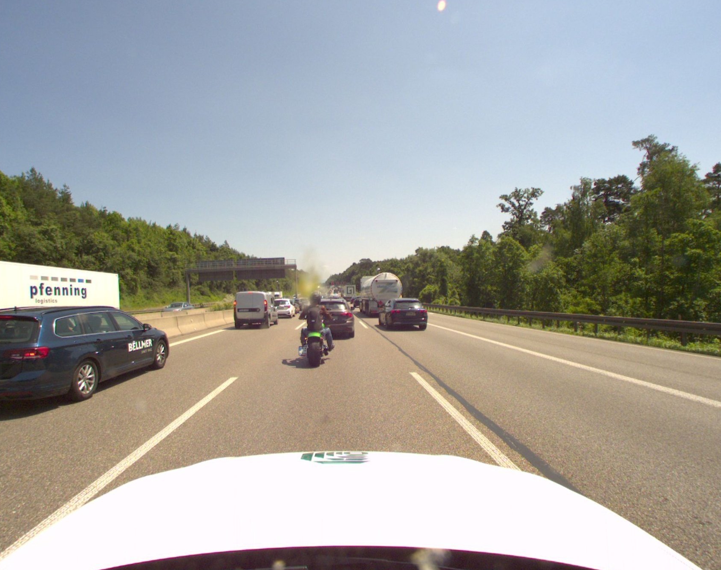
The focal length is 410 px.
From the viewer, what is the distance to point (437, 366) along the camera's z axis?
29.8 ft

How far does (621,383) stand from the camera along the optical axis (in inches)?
285

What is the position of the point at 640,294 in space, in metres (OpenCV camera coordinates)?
(19.46, 0.72, 30.71)

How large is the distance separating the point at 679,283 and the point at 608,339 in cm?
1849

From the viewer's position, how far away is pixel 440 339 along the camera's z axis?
14669 millimetres

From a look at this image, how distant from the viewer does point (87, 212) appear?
211 feet

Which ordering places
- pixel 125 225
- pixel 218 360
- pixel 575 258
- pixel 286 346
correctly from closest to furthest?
pixel 218 360 → pixel 286 346 → pixel 575 258 → pixel 125 225

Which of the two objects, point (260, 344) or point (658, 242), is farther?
point (658, 242)

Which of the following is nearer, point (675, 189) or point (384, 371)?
point (384, 371)

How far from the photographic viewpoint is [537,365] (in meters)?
9.18

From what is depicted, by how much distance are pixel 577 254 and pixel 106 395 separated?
54517mm

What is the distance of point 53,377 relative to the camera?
17.8 ft

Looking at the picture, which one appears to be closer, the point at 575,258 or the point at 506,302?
the point at 575,258

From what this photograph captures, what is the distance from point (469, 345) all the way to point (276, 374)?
701cm

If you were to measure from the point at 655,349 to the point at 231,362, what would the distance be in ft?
37.1

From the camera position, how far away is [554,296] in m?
36.7

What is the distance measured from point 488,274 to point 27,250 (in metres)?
55.4

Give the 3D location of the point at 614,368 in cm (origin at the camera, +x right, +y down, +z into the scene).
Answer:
(504, 167, 868)

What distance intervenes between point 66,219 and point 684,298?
6859 centimetres

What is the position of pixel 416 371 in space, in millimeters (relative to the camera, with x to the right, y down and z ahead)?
(1076, 1729, 8396)

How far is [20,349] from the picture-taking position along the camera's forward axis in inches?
197

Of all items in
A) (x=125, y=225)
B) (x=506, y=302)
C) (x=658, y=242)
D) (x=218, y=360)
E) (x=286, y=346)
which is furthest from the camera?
(x=125, y=225)

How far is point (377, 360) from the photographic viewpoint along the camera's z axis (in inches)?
392
